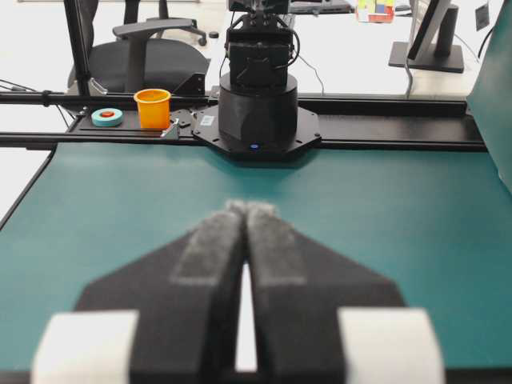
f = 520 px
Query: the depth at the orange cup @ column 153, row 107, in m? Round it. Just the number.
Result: 0.87
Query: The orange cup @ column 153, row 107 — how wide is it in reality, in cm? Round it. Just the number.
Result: 5
